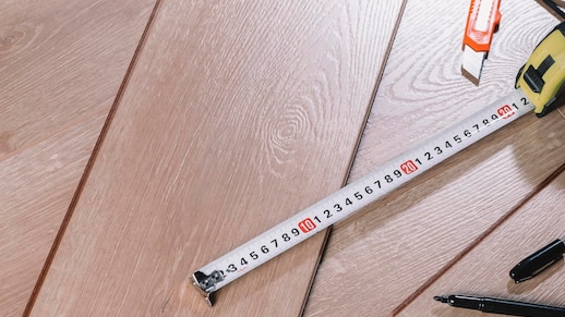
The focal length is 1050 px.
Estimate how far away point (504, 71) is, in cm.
92.3
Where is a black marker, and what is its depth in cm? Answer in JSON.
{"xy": [517, 308], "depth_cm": 86.1}
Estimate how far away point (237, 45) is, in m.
0.924
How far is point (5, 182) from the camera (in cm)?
89.8
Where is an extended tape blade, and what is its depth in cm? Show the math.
Location: (358, 194)
Edge pixels: (194, 285), (525, 99)
Span in pixels = sqrt((525 - 194)^2 + (285 - 99)^2) = 380 px
Actual span ≈ 32.0 cm
Distance = focal length * actual span / span in pixels = 1050 * 32.0 / 380 = 88.4 cm
